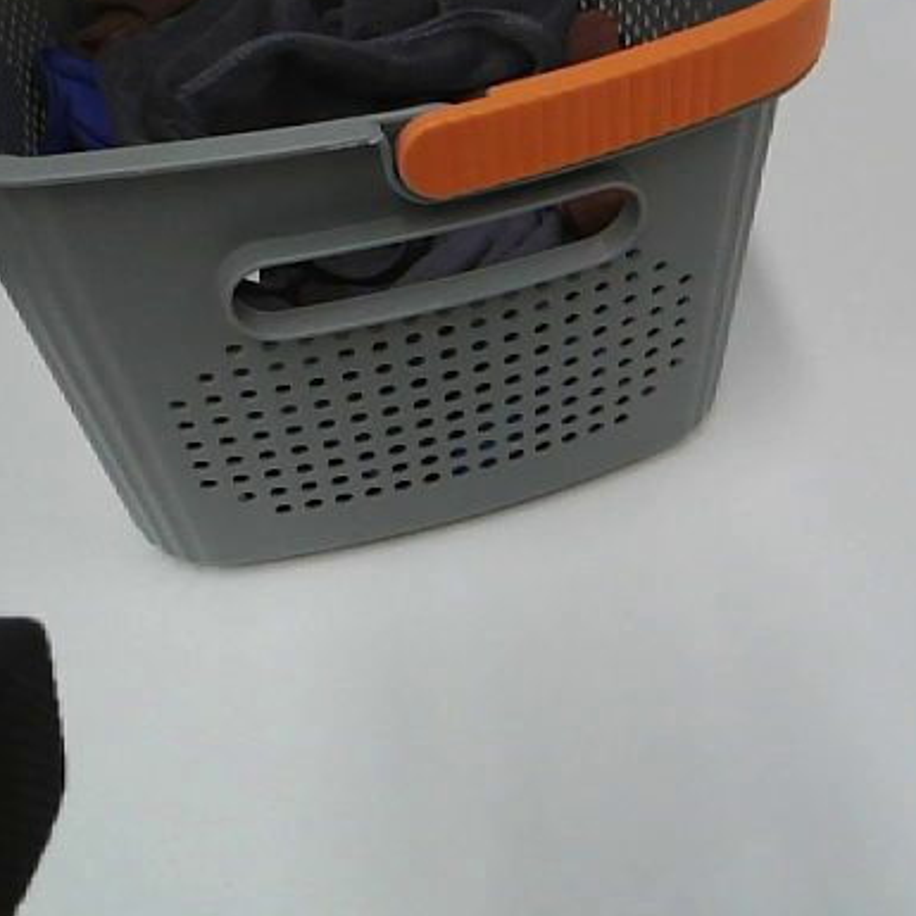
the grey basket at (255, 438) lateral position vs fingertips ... 3.1 inches left
